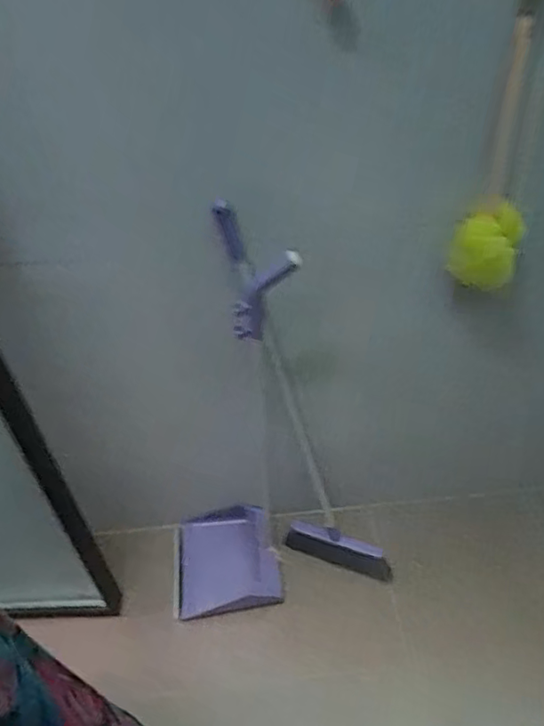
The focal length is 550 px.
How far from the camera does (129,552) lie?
1.312 metres

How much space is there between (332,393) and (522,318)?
550 mm

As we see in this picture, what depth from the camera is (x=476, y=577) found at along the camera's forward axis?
1.328m

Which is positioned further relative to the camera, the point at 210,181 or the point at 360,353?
the point at 360,353

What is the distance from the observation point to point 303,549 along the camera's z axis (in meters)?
1.314

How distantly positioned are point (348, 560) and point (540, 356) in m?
0.800

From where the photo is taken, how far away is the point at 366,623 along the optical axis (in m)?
1.199

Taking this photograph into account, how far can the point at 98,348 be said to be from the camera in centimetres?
110.3

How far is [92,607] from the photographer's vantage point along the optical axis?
1.207 meters

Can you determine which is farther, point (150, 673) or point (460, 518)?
point (460, 518)

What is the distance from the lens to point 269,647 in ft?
3.913

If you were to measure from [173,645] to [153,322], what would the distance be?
70.8 cm

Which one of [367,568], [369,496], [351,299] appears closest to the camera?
[351,299]

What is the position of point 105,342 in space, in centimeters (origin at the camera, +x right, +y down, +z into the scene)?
(-33.1, -4.0, 109.4)

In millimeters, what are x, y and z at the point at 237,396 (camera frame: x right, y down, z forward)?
(-69, 67, 1102)

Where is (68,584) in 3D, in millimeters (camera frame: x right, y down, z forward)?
(-410, 444, 1106)

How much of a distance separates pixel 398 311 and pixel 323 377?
20.2 cm

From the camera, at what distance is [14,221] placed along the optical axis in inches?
38.14

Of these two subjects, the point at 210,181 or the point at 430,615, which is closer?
the point at 210,181

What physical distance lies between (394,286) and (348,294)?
0.103 meters

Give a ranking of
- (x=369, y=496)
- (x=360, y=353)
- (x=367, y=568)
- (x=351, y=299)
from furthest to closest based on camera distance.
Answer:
1. (x=369, y=496)
2. (x=367, y=568)
3. (x=360, y=353)
4. (x=351, y=299)

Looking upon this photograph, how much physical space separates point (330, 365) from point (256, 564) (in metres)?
0.501

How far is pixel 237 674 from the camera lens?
3.834ft
